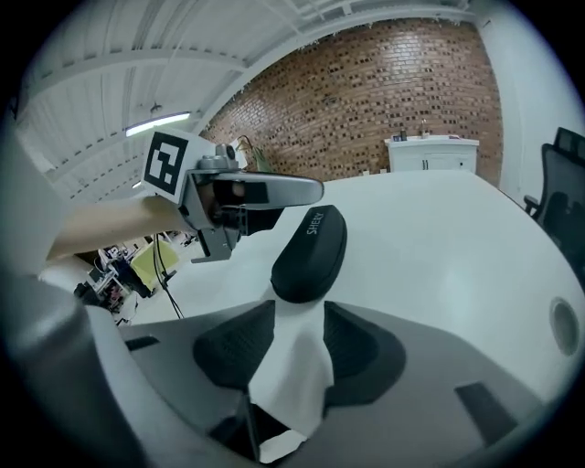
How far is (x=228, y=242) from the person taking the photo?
0.165m

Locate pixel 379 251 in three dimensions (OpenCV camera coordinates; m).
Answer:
(0.121, 0.025, 0.179)

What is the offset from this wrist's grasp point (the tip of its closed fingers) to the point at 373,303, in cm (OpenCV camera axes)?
(9.1, 2.2, 2.1)

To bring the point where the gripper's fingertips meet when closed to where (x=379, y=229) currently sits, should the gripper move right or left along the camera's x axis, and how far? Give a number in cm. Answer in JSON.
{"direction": "right", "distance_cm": 15.1}

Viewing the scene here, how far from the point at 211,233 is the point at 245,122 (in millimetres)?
2853

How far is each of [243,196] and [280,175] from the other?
1.61 inches

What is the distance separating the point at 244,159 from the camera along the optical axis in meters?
2.043

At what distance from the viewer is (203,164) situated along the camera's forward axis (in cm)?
11.0

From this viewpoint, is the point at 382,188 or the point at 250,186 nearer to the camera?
the point at 250,186

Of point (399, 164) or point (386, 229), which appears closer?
point (386, 229)

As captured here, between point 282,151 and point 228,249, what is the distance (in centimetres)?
240.6

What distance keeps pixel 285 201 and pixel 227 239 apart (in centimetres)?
9.2

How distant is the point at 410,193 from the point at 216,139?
361.9cm

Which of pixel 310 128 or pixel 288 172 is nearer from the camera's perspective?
pixel 310 128

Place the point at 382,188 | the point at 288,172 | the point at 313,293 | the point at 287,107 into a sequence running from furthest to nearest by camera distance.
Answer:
the point at 288,172, the point at 287,107, the point at 382,188, the point at 313,293

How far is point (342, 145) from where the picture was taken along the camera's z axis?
1684 mm

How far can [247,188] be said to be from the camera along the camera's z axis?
4.83 inches

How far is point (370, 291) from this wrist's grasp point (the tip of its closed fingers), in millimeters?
100

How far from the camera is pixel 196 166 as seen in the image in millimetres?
109

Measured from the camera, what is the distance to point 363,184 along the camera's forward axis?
0.404 m

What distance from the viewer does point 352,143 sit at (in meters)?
1.609

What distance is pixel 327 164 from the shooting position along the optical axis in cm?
193.9

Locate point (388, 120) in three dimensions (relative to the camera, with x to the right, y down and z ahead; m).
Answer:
(1.142, -1.404, 1.217)

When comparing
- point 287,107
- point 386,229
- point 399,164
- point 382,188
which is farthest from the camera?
point 287,107

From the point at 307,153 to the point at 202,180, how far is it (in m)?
2.234

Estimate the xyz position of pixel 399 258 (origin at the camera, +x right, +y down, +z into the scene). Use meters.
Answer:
(0.138, 0.032, 0.156)
